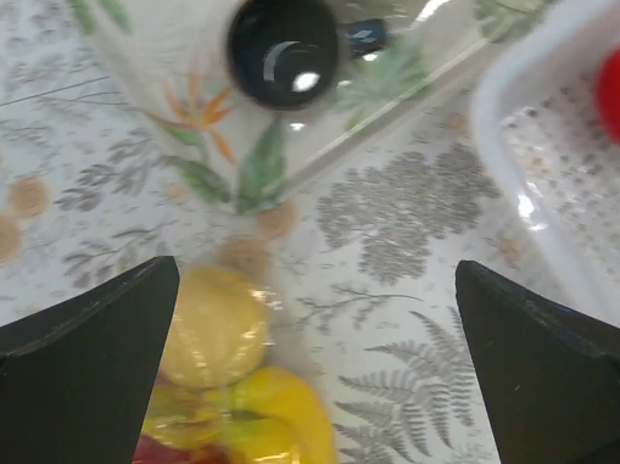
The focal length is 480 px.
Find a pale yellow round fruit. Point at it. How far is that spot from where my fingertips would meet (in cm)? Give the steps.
Where the fingertips would meet: pixel (314, 269), depth ≈ 14.9 cm
Pale yellow round fruit: pixel (216, 340), depth ≈ 27.3 cm
Forward = object depth − fingertip depth = 27.3 − 14.9 = 12.4 cm
Right of the fingertips ≈ -5.8 cm
Down from the fingertips ≈ 5.6 cm
Distance = √(forward² + right² + down²) = √(12.4² + (-5.8)² + 5.6²) = 14.8 cm
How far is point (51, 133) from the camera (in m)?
0.332
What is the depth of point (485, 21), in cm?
31.7
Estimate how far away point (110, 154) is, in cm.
33.4
